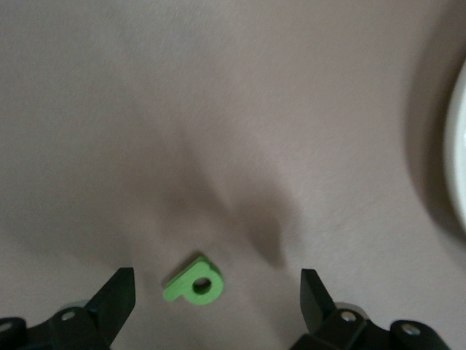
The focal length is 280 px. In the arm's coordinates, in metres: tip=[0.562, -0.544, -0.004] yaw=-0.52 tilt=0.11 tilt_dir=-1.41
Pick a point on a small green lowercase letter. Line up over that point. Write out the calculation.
Small green lowercase letter: at (193, 280)
Where the gripper would land: (217, 285)
Error right in the picture ≈ -0.013 m
Error up in the picture ≈ 0.005 m
Picture right, in the arm's axes = (cos(yaw), sin(yaw)) = (cos(-0.52), sin(-0.52)) = (0.868, -0.497)
Picture up, in the arm's axes = (-sin(yaw), cos(yaw)) = (0.497, 0.868)
Move = error right * picture right + error up * picture up = -0.013 * (0.868, -0.497) + 0.005 * (0.497, 0.868) = (-0.009, 0.011) m
Target = tip + move = (0.562, -0.544) + (-0.009, 0.011) = (0.553, -0.533) m
Length of the move = sqrt((-0.009)^2 + 0.011^2) = 0.014 m
Lined up already (within 0.02 m)? 0.014 < 0.02, so yes
